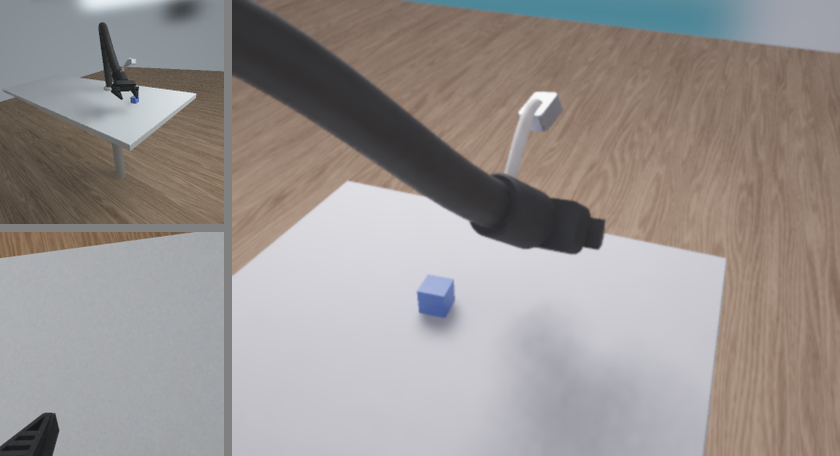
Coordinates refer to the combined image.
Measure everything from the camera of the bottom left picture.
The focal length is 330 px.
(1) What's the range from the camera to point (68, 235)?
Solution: approx. 129.4 centimetres
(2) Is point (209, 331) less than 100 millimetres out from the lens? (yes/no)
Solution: no
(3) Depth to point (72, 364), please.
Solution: approx. 24.1 centimetres
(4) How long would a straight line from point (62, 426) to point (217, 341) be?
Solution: approx. 13.5 centimetres
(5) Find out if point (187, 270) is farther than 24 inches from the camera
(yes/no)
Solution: no
